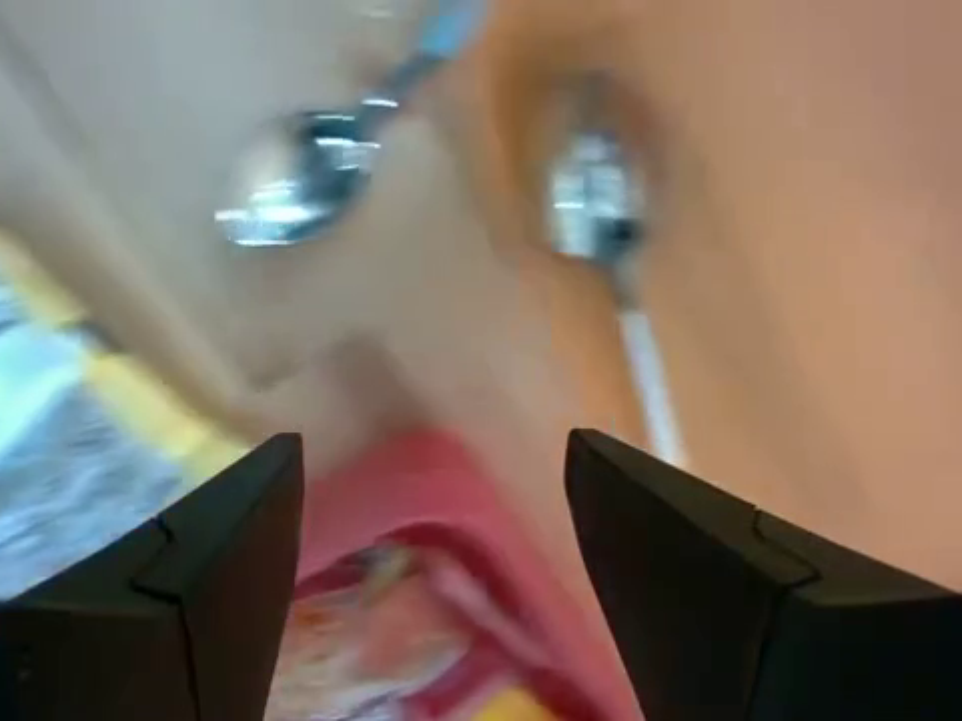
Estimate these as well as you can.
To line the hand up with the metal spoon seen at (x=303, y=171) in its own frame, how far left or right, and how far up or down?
Left: 34 millimeters and up: 41 millimeters
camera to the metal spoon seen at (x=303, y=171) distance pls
180 millimeters
